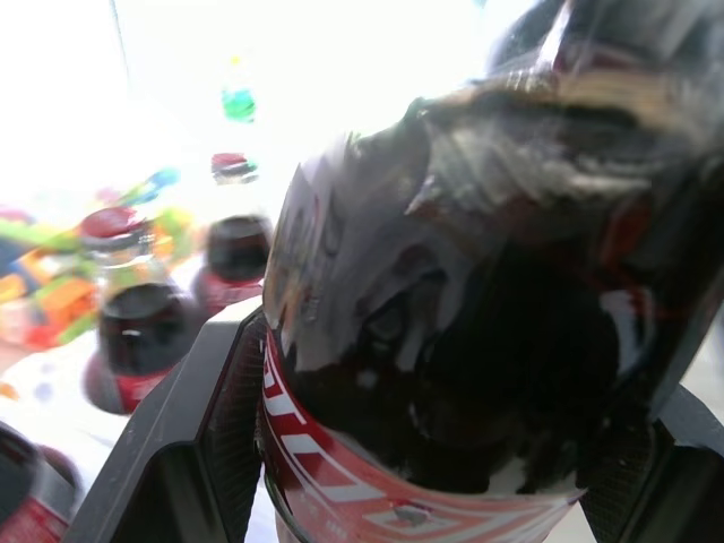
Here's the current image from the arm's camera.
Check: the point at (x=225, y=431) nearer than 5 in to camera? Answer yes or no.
Yes
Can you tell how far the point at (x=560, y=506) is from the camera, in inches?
About 2.5 in
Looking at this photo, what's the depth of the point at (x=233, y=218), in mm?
About 280 mm
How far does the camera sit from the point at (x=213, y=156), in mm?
About 267 mm
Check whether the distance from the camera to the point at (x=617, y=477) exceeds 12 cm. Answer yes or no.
No
